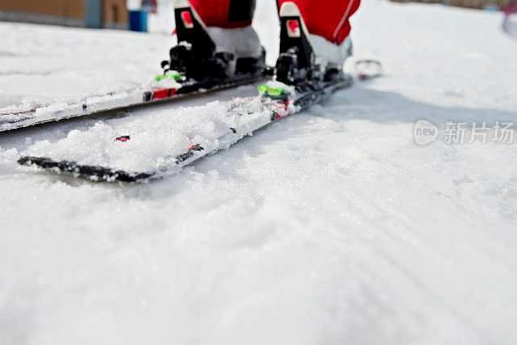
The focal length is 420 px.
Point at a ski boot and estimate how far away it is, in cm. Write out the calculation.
Position in the image: (207, 51)
Endpoints: (177, 40), (264, 64)
Apparent size = √((264 − 177)² + (64 − 40)²) = 90 px
Actual size ≈ 25.0 cm
Depth = focal length × actual size ÷ apparent size = 420 × 25.0 ÷ 90 = 116.7 cm
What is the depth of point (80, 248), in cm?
46.3
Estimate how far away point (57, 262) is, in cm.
44.8
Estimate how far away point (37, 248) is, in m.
0.459
